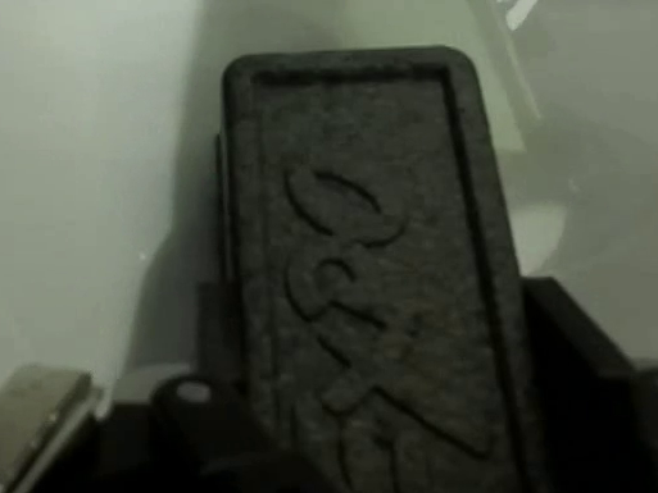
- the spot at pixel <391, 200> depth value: 17 cm.
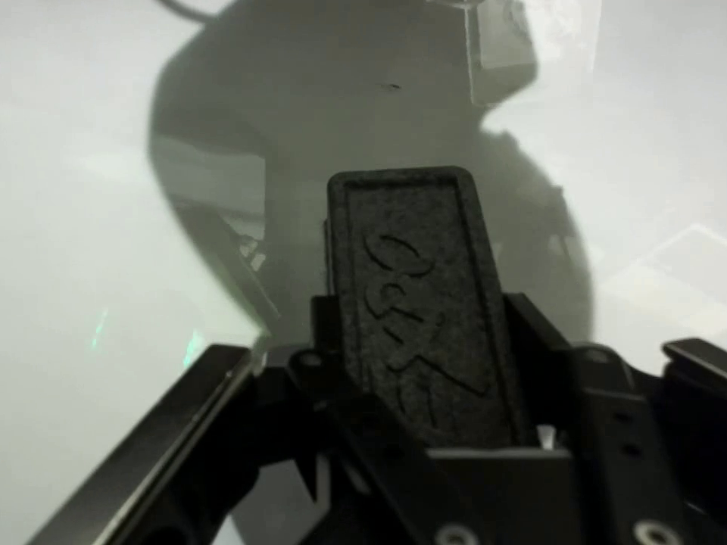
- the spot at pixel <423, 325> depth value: 15 cm.
